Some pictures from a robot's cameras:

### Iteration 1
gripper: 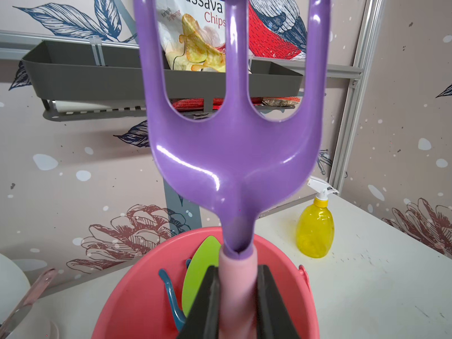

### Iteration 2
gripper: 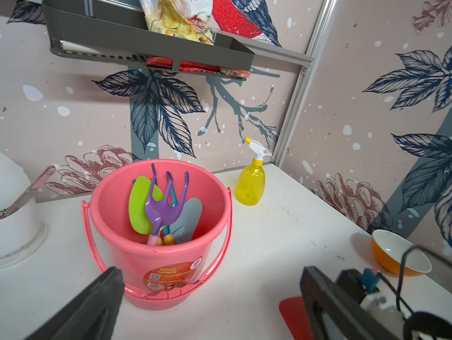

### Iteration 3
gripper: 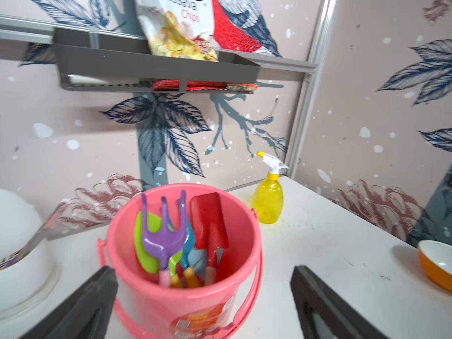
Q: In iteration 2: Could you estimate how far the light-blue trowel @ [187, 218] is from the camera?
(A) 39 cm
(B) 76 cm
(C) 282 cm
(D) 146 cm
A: A
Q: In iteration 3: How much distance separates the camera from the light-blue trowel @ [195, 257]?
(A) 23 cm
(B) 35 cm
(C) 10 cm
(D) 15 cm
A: B
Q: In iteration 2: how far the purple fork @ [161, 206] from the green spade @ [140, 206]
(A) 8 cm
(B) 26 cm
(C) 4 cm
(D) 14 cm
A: C
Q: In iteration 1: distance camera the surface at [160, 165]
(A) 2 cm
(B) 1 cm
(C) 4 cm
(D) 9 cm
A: D
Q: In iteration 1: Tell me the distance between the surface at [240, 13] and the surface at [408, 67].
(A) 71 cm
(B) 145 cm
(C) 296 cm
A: A
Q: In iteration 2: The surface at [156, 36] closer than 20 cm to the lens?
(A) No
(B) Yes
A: A
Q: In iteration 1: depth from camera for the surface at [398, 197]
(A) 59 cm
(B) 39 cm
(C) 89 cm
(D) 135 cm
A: A
